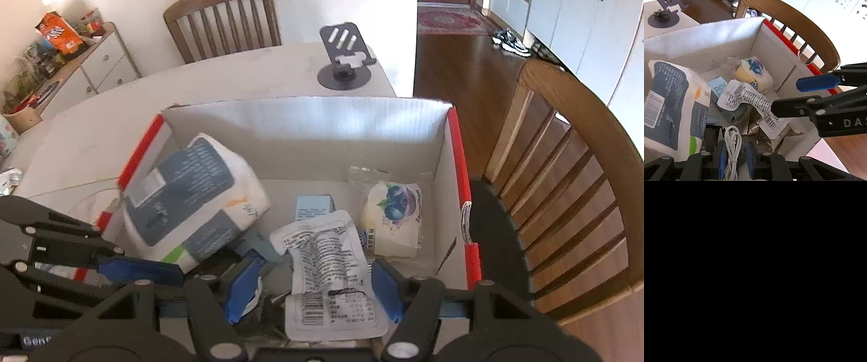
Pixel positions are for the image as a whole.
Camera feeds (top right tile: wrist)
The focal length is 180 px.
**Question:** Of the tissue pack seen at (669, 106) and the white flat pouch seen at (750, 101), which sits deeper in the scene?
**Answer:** white flat pouch

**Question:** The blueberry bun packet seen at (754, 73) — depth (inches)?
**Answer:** 12.0

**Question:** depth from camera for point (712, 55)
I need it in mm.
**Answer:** 300

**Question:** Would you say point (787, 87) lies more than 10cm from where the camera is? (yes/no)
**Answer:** Yes

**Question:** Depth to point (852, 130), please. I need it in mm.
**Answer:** 104

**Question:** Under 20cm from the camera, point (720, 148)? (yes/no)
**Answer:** Yes

